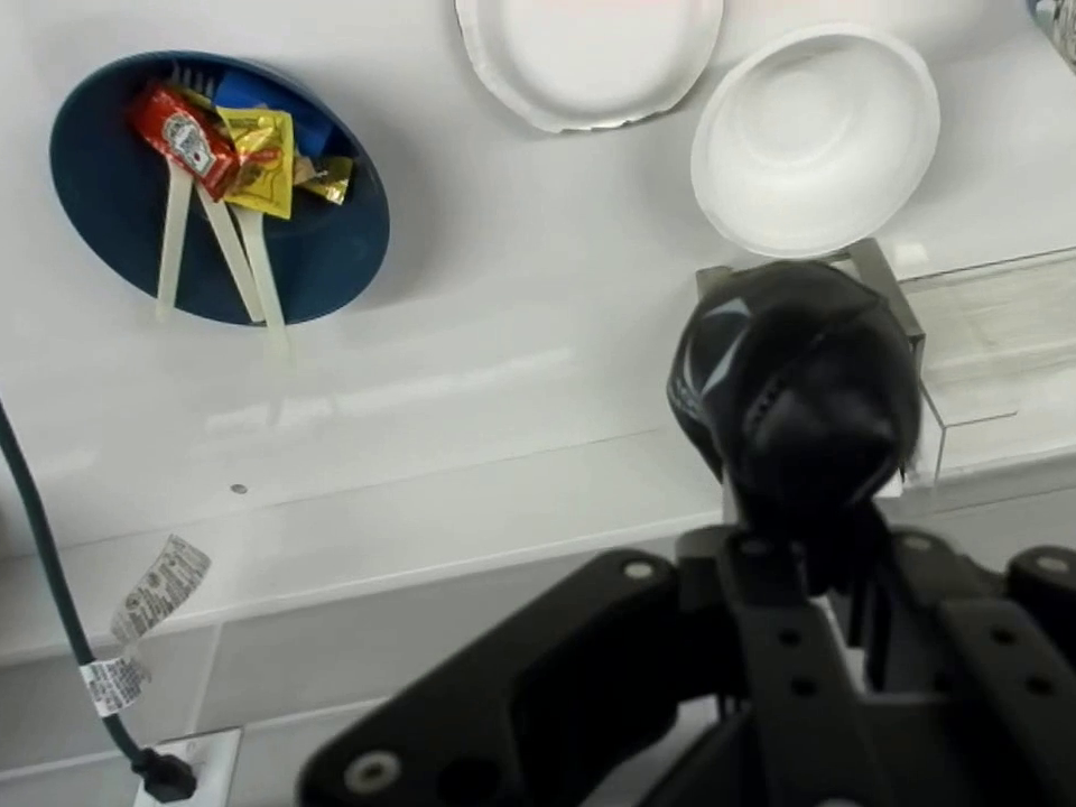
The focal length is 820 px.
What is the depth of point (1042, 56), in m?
0.532
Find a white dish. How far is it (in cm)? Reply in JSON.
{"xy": [596, 52], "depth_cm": 46.9}
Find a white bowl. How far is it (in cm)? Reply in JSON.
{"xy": [814, 136], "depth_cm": 54.8}
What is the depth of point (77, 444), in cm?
67.1
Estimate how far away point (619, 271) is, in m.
0.614
